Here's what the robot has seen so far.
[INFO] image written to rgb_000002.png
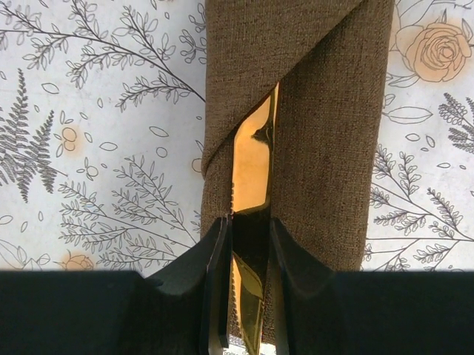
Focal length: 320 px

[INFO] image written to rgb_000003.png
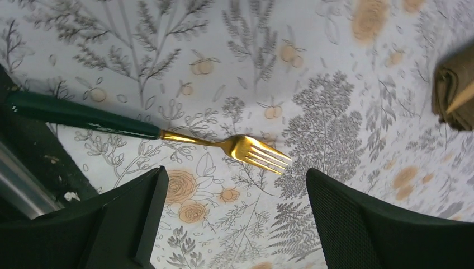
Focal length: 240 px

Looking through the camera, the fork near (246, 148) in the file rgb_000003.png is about 0.205 m away.
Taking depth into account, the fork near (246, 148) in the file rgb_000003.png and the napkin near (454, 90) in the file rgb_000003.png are 0.202 m apart.
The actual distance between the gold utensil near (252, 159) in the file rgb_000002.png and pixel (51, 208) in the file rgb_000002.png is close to 0.137 m.
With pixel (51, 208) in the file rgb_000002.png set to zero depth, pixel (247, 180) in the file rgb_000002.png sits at -0.062 m.
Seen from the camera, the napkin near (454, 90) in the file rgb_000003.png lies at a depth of 0.222 m.
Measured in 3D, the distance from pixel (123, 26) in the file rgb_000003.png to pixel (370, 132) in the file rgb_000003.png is 0.239 m.
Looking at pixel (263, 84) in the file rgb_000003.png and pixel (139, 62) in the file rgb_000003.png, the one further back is pixel (263, 84) in the file rgb_000003.png.
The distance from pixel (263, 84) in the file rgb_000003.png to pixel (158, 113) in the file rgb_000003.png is 0.079 m.
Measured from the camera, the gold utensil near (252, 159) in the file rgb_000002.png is 0.139 m away.
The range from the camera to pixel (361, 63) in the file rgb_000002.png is 0.139 m.
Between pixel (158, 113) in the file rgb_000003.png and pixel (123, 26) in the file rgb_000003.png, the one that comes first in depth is pixel (123, 26) in the file rgb_000003.png.
